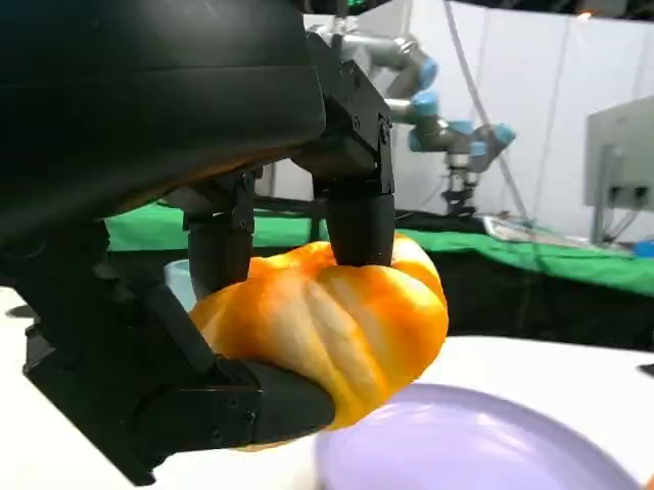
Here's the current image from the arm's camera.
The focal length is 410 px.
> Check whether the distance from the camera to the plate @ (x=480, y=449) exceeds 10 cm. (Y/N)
Y
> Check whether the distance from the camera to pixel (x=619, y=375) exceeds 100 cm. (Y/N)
N
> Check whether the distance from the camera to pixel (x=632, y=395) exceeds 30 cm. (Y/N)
Y
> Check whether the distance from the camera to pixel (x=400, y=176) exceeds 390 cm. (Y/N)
N
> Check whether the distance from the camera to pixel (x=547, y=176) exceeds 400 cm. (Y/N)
N
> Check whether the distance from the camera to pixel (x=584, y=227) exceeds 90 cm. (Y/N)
Y
